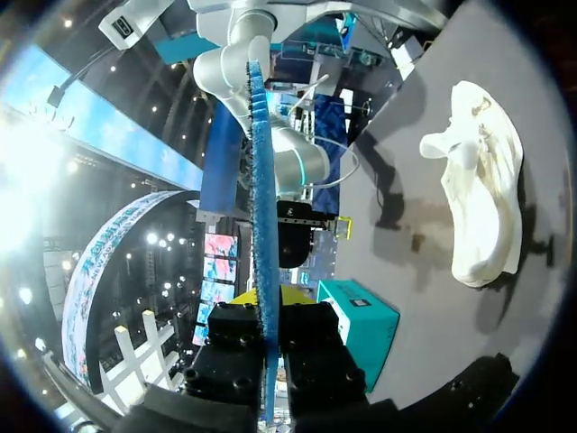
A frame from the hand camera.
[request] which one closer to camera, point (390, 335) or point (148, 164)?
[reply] Point (390, 335) is nearer.
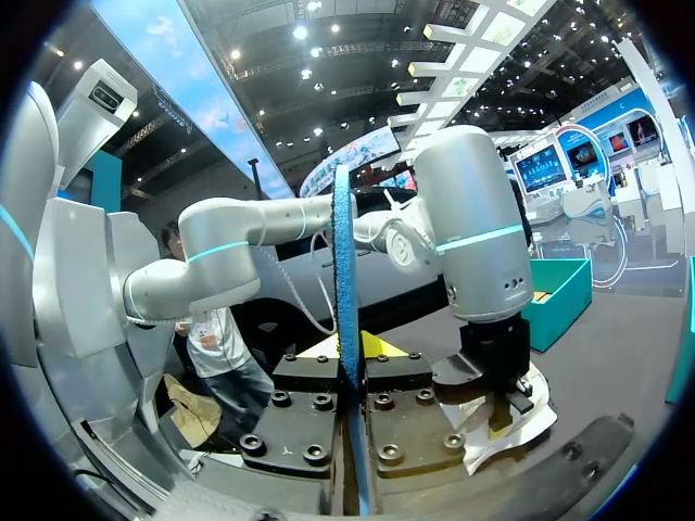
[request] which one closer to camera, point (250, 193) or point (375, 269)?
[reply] Point (375, 269) is nearer.
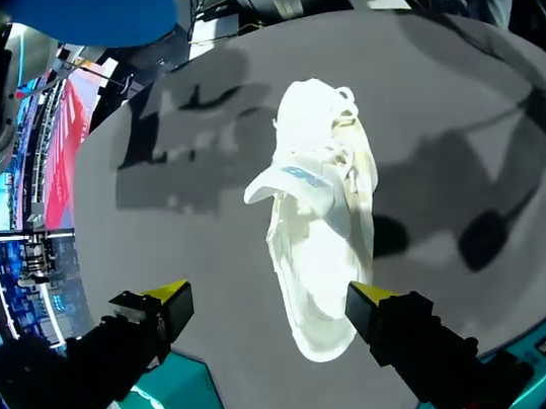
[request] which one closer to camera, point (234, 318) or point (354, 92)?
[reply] Point (354, 92) is nearer.
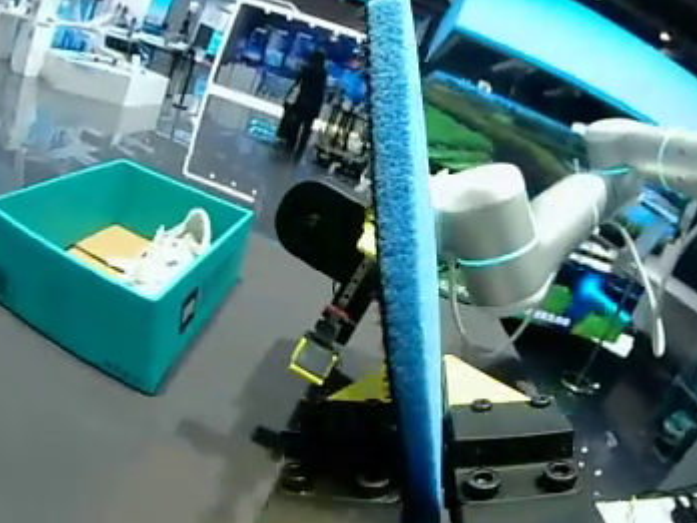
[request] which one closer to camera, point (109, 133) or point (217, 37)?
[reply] Point (109, 133) is nearer.
